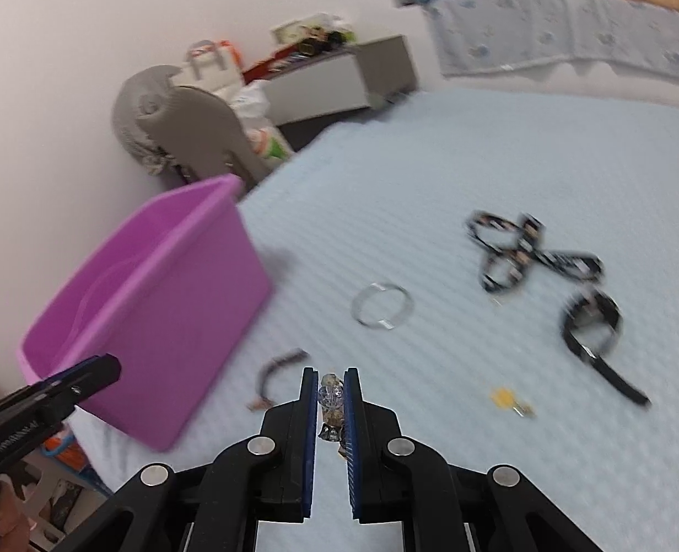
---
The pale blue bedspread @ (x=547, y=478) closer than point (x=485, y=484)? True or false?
False.
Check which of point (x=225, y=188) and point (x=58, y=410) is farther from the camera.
point (x=225, y=188)
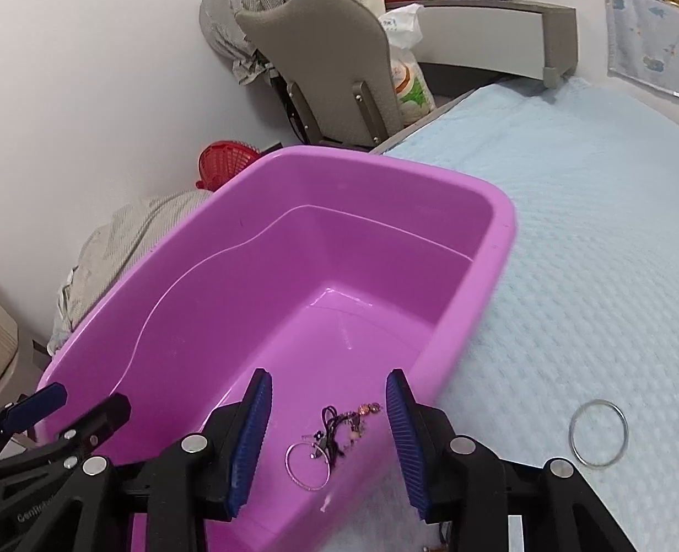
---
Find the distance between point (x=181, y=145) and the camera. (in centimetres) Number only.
107.0
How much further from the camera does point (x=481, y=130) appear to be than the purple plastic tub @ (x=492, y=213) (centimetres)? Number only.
40.7
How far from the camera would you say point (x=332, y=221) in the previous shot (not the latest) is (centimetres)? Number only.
60.7
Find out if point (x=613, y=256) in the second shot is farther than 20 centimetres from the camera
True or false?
True.
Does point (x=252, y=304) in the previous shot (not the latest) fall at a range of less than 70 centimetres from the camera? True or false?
True.
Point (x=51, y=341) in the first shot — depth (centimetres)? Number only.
35.9
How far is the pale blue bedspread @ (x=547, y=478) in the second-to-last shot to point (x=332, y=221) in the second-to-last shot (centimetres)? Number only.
51.6
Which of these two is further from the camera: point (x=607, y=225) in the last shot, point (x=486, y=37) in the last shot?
point (x=486, y=37) in the last shot
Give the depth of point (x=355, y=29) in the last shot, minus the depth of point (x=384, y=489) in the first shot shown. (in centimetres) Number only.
49.2
